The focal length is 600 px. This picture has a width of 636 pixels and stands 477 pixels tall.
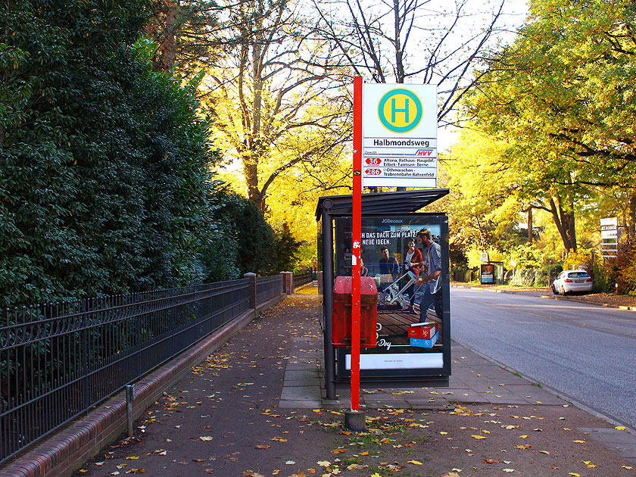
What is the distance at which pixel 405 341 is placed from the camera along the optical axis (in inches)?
287

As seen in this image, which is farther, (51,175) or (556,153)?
(556,153)

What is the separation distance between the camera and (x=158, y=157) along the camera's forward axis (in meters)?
8.54

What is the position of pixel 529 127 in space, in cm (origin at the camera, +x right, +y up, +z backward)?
(842, 442, -2387)

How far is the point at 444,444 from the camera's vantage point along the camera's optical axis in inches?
221

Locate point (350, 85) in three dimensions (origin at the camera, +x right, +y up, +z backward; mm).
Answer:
(857, 4002, -15553)

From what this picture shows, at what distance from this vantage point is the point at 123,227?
716 cm

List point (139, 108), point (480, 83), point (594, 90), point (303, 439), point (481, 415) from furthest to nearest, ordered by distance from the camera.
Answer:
1. point (594, 90)
2. point (480, 83)
3. point (139, 108)
4. point (481, 415)
5. point (303, 439)

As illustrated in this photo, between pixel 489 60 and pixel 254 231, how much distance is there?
11218 millimetres

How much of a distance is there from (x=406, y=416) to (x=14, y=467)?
4.16 m

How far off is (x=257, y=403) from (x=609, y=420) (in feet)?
13.1

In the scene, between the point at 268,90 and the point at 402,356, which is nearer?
the point at 402,356

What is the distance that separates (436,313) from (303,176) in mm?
20727

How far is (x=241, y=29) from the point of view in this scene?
14.1 m

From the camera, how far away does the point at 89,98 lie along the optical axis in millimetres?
6670

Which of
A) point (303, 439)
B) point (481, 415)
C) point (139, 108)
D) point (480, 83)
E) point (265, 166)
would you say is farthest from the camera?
point (265, 166)

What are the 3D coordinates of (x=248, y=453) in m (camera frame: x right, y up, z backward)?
(-0.62, -1.92, -5.30)

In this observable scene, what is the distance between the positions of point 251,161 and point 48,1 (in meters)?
20.2

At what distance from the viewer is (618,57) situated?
21.8m

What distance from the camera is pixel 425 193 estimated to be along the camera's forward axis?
7.06 meters

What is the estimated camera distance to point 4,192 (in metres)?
5.49

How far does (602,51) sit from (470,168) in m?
13.0

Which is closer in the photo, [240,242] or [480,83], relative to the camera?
[480,83]
